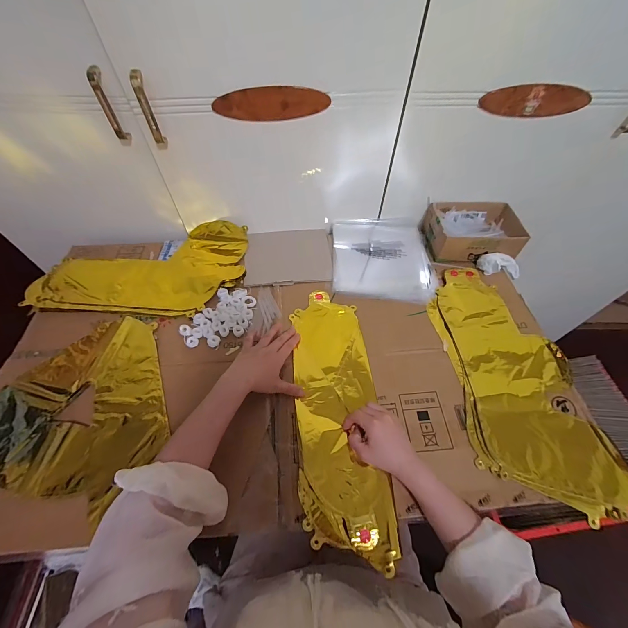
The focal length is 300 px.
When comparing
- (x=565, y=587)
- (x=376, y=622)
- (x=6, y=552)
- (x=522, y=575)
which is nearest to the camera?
(x=376, y=622)

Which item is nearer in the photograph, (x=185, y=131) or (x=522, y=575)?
(x=522, y=575)

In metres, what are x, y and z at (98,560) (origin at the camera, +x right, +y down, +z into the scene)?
(-0.198, 0.226, 0.272)

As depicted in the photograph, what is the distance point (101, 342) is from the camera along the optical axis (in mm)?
536

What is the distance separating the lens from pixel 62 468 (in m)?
0.427

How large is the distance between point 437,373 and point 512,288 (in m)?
0.291

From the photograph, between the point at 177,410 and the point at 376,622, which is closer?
the point at 376,622

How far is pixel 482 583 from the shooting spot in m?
0.341

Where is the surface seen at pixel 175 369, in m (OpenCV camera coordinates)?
(-0.242, 0.096, 0.518)

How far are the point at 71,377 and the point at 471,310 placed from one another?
73.8 centimetres

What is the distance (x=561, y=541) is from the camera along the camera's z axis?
1.274m

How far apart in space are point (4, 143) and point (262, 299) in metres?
0.555

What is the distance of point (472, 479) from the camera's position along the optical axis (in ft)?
1.448

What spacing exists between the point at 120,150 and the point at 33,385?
44.5 cm

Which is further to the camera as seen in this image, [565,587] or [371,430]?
[565,587]

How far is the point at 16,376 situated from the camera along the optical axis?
50.6 cm

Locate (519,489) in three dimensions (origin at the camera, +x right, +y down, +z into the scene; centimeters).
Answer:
(30.3, 25.8, 43.6)

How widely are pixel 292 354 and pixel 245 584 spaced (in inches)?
14.63

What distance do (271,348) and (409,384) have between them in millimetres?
248

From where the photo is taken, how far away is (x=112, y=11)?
0.422 metres

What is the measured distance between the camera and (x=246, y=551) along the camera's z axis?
49.8 cm

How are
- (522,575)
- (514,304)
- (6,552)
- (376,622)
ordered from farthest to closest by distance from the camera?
(514,304) > (6,552) > (522,575) > (376,622)

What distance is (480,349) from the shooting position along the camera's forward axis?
546 mm
